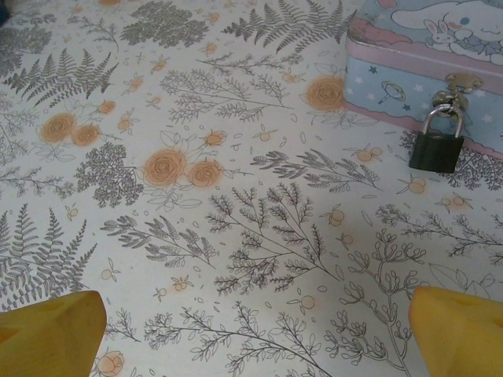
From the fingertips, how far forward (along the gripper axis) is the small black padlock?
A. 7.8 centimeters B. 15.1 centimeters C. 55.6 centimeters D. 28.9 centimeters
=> B
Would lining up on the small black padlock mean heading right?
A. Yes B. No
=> A
